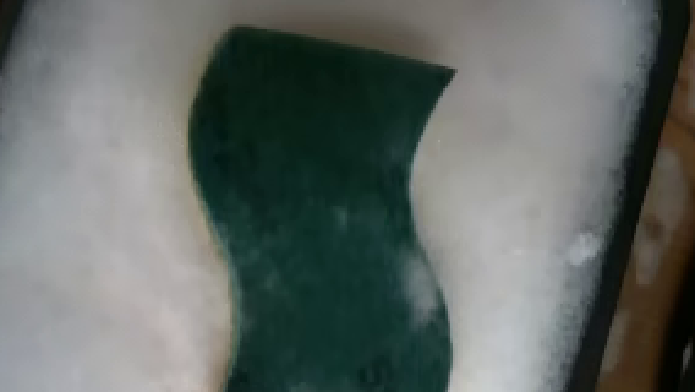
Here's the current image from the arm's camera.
How far apart are the green sponge @ (x=321, y=236) and the point at (x=598, y=138) in real space, point to point? Report lengths in millimetres. Roughly is fine. Write numbers in words.
ninety-five millimetres
what is distance of the green sponge @ (x=321, y=236) to the camera
Report lengths in millimetres. Roughly is fine. Write numbers in words.
two hundred twenty-six millimetres
Estimate the camera's range to the point at (x=652, y=309). Report lengths in millimetres. Roughly is fine. Write numbers in words.
two hundred ninety-one millimetres
How far into the scene is the point at (x=573, y=118), counting from the camera? Report lengths in millimetres. Roughly is fine. Write numbers in words.
two hundred fifty millimetres
How far into the scene is the point at (x=573, y=209), counting from the camera? Report lengths in millimetres. Roughly is fine. Write numbers in words.
two hundred forty-seven millimetres
What is the depth value of the point at (x=341, y=106)? Report lengths in millimetres. Roughly is fine. Write numbers in words.
two hundred thirty millimetres
